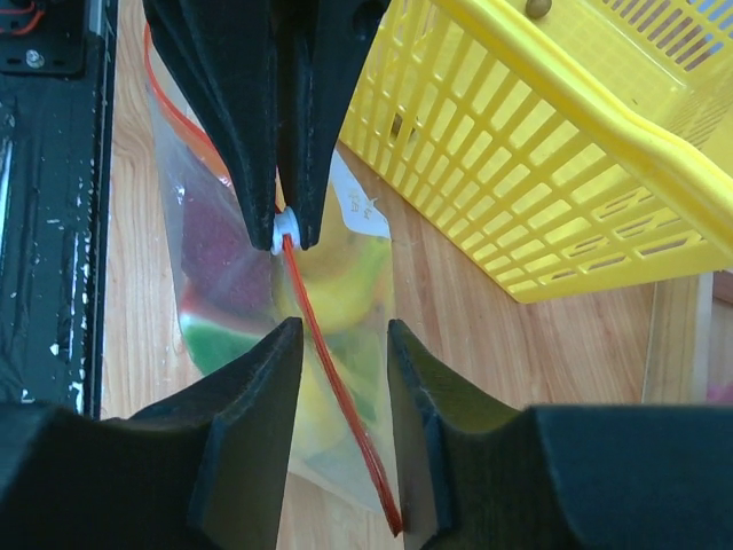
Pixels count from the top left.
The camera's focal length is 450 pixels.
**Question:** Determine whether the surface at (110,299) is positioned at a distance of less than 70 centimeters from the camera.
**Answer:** Yes

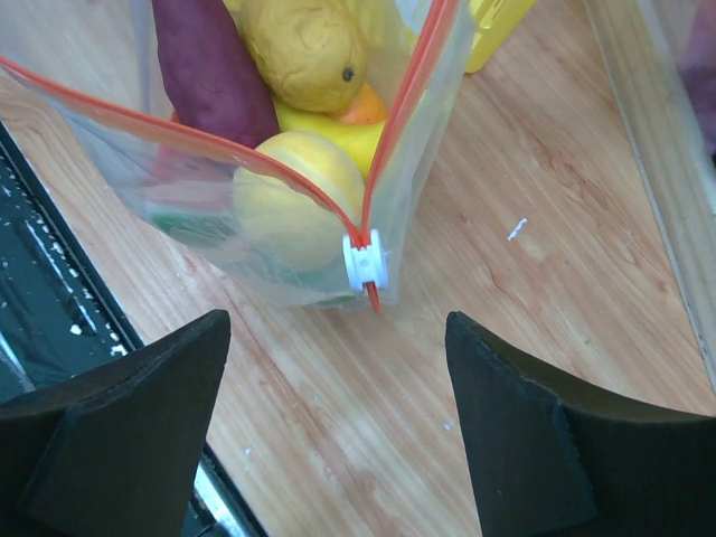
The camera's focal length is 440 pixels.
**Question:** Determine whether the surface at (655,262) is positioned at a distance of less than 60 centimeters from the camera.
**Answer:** Yes

